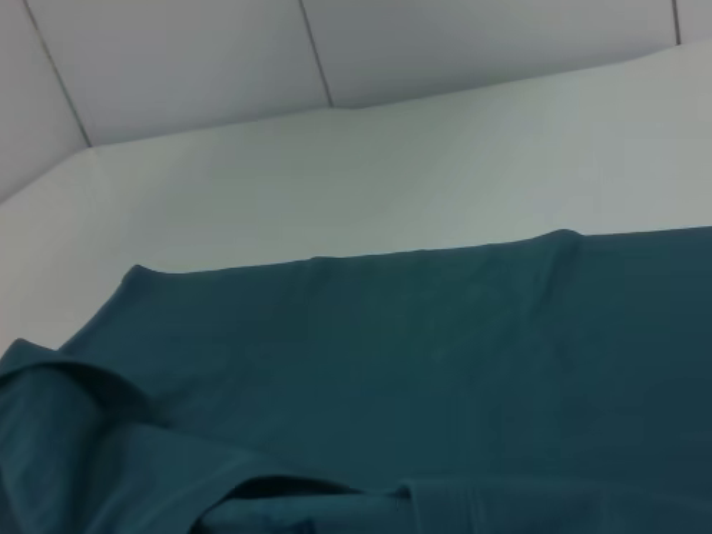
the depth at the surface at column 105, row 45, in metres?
1.118 m
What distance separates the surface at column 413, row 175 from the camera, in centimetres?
78.5 cm
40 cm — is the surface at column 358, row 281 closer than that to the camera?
no
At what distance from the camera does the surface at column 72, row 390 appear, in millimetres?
501 mm
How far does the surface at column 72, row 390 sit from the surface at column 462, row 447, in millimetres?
227 mm
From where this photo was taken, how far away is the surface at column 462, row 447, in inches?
17.1 in
